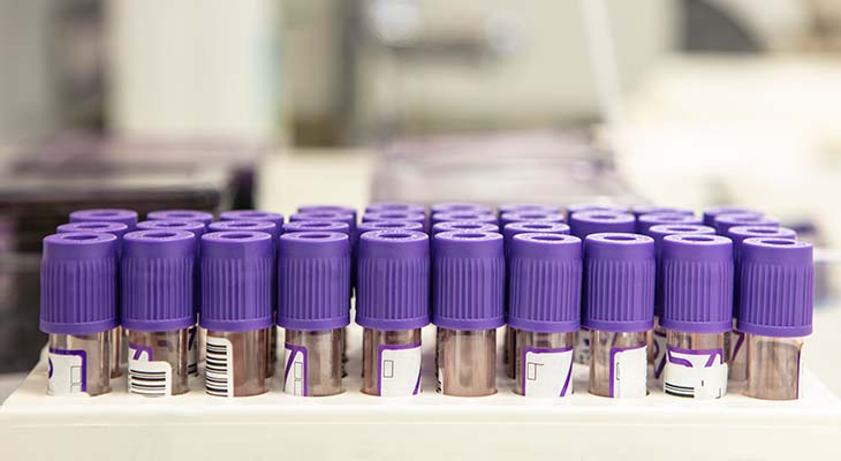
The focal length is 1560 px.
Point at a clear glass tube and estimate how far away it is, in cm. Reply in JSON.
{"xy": [467, 362], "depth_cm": 36.8}
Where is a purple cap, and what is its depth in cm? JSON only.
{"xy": [158, 280], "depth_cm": 35.8}
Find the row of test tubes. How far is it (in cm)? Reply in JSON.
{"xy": [426, 278], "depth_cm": 36.7}
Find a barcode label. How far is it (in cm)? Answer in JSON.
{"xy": [219, 367], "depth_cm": 36.3}
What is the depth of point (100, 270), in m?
0.360
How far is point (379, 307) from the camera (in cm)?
36.4
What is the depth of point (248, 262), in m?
0.360
